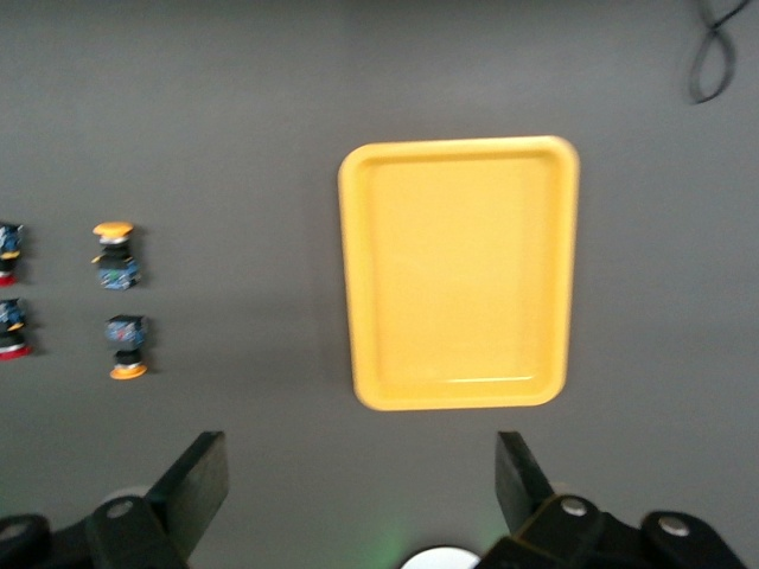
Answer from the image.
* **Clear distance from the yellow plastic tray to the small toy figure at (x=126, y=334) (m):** 0.274 m
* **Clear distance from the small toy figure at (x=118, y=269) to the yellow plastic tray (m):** 0.258 m
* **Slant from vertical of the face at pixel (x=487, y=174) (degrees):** 89°
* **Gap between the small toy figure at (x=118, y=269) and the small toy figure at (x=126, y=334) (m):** 0.041 m
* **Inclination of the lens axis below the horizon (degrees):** 74°
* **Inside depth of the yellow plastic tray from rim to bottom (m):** 0.026 m
